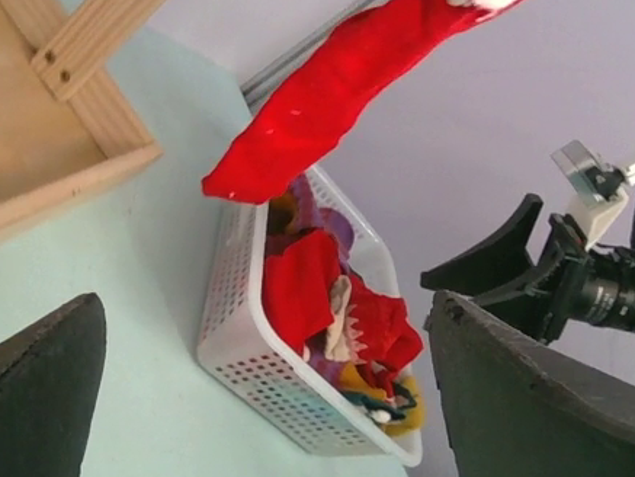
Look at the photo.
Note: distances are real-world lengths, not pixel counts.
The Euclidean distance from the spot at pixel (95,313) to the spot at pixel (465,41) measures 0.868 m.
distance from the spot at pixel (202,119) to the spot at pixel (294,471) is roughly 0.458 m
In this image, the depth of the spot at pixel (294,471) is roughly 0.612 m.
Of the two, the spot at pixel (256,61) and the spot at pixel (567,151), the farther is the spot at pixel (256,61).
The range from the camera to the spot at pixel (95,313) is 0.138 m.
